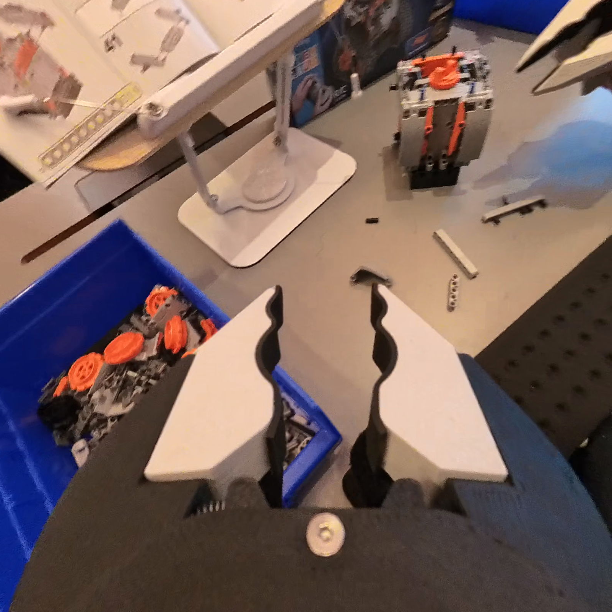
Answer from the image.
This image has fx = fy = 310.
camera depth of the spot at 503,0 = 19.1 inches.
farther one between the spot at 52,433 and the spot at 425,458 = The spot at 52,433.
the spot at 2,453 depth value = 10.6 inches.
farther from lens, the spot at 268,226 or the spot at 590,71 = The spot at 268,226.
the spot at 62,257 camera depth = 18.7 inches.
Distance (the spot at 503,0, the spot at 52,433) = 33.2 inches.
